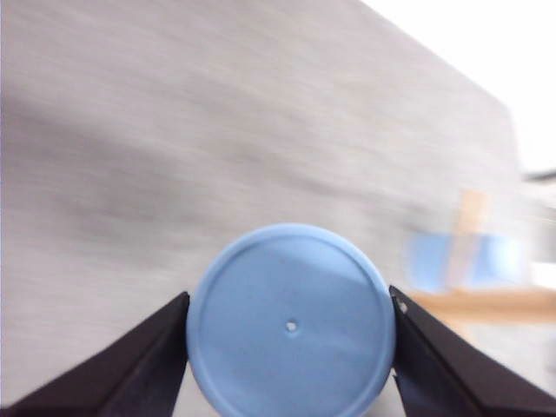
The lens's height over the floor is 30.0 cm.
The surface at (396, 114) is 0.0 cm above the floor.
